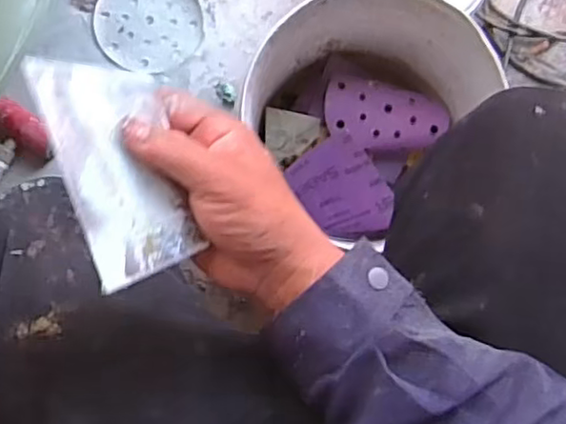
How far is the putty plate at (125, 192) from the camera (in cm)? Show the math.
Edge pixels: (41, 57), (127, 289)
Physical size ≈ 14.3 cm
Apparent size = √((127 − 41)² + (289 − 57)²) = 247 px
Focal length ≈ 650 px
Depth = focal length × physical size ÷ apparent size = 650 × 14.3 ÷ 247 = 37.6 cm
